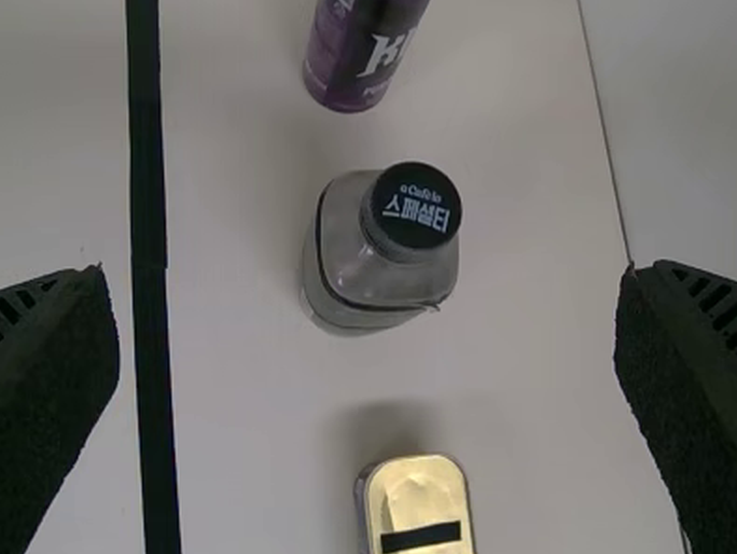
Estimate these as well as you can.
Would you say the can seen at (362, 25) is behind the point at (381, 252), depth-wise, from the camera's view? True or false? true
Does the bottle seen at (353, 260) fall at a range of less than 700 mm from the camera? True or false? true
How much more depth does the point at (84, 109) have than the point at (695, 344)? by 360 mm
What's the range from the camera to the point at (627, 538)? Around 452 mm.
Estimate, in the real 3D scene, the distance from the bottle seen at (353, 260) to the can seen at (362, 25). I'd say 134 mm.
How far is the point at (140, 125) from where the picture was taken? The depth is 449 mm.
